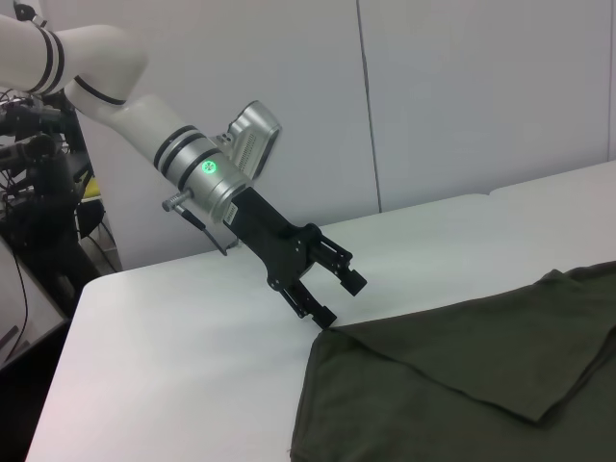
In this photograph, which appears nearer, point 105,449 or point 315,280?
point 105,449

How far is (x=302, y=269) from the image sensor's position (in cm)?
53.1

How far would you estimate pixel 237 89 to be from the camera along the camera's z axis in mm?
823

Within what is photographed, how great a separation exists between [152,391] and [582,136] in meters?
0.769

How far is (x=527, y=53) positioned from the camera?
0.875 metres

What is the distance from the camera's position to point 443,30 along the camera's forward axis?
0.840 meters

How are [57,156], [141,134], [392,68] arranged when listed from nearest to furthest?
1. [141,134]
2. [392,68]
3. [57,156]

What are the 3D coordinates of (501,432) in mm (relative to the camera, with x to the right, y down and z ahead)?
(130, 138, 407)

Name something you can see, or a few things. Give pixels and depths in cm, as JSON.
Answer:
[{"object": "shirt", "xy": [463, 384], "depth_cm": 46.1}]

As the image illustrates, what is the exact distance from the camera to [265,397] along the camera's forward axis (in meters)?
0.500

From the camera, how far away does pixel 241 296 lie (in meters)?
0.704

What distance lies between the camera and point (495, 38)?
858mm

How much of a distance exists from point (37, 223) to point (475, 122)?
160.1 centimetres

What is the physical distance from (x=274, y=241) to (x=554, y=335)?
255 mm

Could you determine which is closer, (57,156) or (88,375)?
(88,375)

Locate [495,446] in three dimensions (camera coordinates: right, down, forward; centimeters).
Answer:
(12.2, 14.4, 39.6)

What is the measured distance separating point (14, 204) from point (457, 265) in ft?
5.315

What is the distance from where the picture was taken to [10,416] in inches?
29.36
